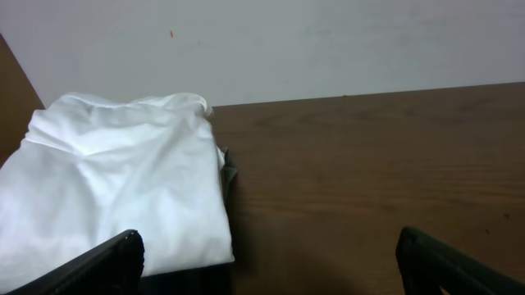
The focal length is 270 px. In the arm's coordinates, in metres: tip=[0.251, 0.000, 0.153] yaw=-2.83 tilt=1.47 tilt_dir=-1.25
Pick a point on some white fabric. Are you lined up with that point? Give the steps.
White fabric: at (110, 172)
Where the gripper would land if lowered straight down: below the picture
Gap right in the picture ≈ -0.131 m
Gap up in the picture ≈ 0.112 m
Picture right, in the arm's axes = (cos(yaw), sin(yaw)) = (cos(-2.83), sin(-2.83)) = (-0.952, -0.307)
Picture up, in the arm's axes = (-sin(yaw), cos(yaw)) = (0.307, -0.952)
Move = gap right × picture right + gap up × picture up = -0.131 × (-0.952, -0.307) + 0.112 × (0.307, -0.952) = (0.159, -0.066) m
Target = tip + move = (0.251, 0.000) + (0.159, -0.066) = (0.410, -0.066) m
Distance to move = √(0.159² + (-0.066)²) = 0.172 m
Lined up (within 0.02 m)? 0.172 ≥ 0.02, so no
